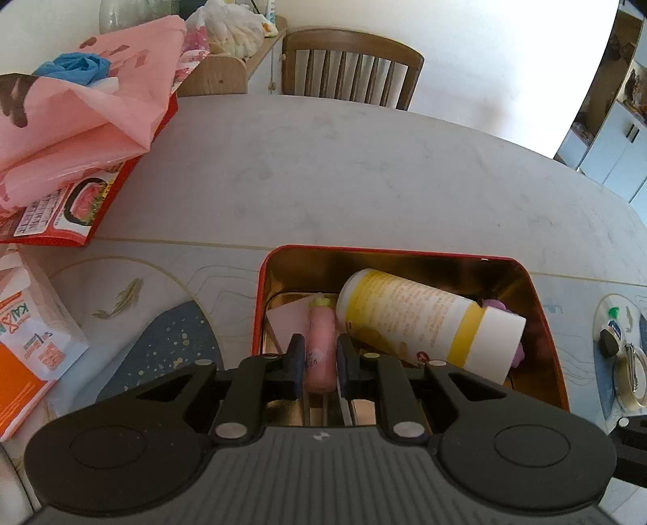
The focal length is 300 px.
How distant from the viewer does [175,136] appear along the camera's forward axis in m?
0.337

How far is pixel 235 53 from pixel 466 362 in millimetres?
585

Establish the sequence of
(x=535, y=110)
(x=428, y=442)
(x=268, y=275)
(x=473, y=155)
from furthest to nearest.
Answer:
1. (x=535, y=110)
2. (x=473, y=155)
3. (x=268, y=275)
4. (x=428, y=442)

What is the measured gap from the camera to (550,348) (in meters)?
0.149

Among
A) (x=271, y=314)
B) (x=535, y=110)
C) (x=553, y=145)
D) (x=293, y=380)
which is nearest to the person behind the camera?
(x=293, y=380)

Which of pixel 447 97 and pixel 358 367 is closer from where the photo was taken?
pixel 358 367

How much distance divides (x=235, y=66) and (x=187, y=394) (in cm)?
48.8

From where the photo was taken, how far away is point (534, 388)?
0.156 meters

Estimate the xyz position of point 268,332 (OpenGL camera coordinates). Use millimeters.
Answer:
(-34, -41, -192)

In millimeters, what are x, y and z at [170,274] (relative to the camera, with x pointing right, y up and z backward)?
(-121, -4, -223)

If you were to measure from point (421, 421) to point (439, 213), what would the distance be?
0.275 metres

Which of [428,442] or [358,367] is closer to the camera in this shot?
[428,442]

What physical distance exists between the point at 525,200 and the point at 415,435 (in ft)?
1.342

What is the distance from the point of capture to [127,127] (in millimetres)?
128

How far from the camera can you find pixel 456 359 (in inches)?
5.18

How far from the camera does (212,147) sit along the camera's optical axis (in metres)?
0.326

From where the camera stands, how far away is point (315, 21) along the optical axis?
751 mm

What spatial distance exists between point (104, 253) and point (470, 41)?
47.19 inches

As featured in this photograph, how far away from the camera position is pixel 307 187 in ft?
0.975

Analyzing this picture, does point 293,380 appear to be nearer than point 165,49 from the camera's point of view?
Yes

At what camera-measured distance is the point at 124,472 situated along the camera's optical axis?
4.0 cm

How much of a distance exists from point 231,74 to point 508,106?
1116 mm

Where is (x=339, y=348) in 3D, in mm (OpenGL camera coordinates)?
(8, -34, -125)
